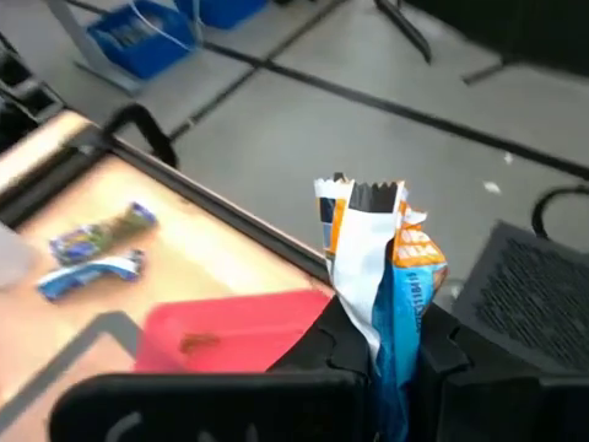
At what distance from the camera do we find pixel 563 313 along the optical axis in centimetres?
61.8

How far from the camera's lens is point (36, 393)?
0.456 meters

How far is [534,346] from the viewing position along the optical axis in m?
0.601

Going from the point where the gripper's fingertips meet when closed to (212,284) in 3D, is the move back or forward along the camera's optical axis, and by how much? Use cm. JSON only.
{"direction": "forward", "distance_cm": 37.9}

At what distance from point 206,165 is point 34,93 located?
898 mm

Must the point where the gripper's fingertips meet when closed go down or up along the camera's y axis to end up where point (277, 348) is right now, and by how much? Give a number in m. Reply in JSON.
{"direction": "down", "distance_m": 0.114}

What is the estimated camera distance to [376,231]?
0.079m

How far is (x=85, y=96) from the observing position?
242.6cm

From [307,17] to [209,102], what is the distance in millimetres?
905

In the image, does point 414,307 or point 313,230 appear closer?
point 414,307

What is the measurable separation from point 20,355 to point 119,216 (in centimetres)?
19.3

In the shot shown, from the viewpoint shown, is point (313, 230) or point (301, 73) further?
point (301, 73)

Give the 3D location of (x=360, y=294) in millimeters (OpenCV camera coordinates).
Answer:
(13, 14, 77)

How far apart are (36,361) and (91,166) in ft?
1.005

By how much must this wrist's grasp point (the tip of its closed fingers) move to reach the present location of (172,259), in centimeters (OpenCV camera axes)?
(-17.5, 3.0, 41.6)

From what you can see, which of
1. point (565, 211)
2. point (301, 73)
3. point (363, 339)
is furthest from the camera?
point (301, 73)

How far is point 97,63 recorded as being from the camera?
2456 mm

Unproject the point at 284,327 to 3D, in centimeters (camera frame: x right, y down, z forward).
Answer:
(-1.0, 11.4, 43.1)

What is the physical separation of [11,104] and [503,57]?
236.7 cm

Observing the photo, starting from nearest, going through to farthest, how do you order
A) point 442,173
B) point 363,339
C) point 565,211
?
1. point 363,339
2. point 565,211
3. point 442,173

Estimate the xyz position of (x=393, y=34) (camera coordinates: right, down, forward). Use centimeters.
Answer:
(56.0, -105.1, 219.5)

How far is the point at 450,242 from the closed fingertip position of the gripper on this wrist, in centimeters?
136.9

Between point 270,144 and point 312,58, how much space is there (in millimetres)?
694

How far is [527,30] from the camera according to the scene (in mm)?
1749

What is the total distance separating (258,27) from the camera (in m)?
2.541

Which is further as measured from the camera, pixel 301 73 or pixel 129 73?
pixel 129 73

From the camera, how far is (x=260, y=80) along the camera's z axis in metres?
2.190
